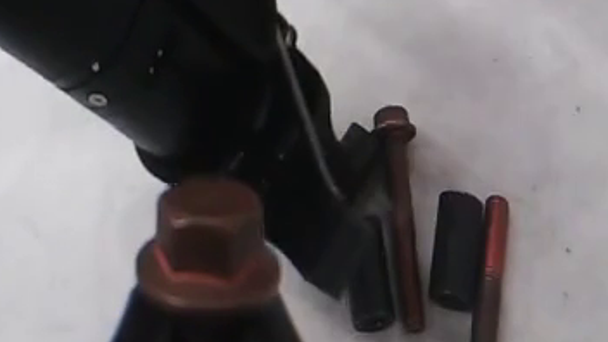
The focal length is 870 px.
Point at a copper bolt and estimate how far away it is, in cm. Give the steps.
Position in the image: (394, 128)
Endpoints: (392, 108), (421, 331)
Size in pixels = √((421 − 392)² + (331 − 108)²) = 225 px
Physical size ≈ 8.6 cm
Distance = focal length × physical size / size in pixels = 870 × 8.6 / 225 = 33.3 cm
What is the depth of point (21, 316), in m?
0.38
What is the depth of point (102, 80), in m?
0.24
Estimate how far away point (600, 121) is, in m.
0.33
